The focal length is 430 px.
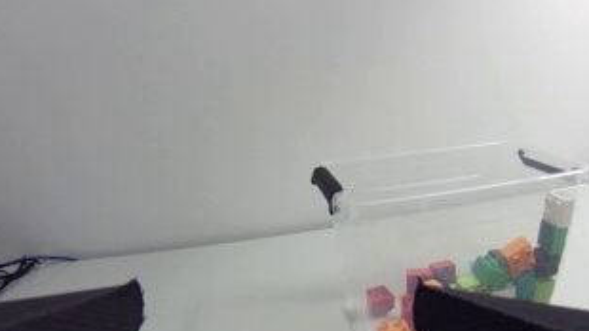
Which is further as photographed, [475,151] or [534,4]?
[534,4]

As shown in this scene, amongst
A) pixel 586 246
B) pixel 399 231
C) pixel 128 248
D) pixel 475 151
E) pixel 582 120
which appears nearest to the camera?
pixel 399 231

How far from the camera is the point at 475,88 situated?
81.5cm

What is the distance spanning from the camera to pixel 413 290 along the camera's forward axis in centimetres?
39.2

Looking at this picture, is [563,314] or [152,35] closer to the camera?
[563,314]

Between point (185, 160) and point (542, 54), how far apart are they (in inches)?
31.08

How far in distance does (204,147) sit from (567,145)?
2.685 ft

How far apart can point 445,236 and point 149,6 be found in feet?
2.021

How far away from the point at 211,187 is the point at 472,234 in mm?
510

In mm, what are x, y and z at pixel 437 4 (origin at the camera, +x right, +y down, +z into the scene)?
(282, -315, 771)

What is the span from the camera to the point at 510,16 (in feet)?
2.613

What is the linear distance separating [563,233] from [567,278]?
0.486ft

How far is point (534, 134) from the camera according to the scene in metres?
0.857

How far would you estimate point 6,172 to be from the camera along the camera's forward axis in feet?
2.332

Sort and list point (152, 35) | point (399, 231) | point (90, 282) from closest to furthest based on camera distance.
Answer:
point (399, 231), point (90, 282), point (152, 35)

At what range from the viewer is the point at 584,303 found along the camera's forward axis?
42.7 centimetres

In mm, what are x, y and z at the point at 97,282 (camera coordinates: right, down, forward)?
(-329, 195, 651)

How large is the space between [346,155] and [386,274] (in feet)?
1.432

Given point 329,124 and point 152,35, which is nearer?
point 152,35

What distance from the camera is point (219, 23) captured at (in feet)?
2.371

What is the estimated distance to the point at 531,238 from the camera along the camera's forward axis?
395 mm

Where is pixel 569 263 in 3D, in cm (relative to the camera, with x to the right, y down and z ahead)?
(40.7, 13.9, 53.1)

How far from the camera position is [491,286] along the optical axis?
403mm
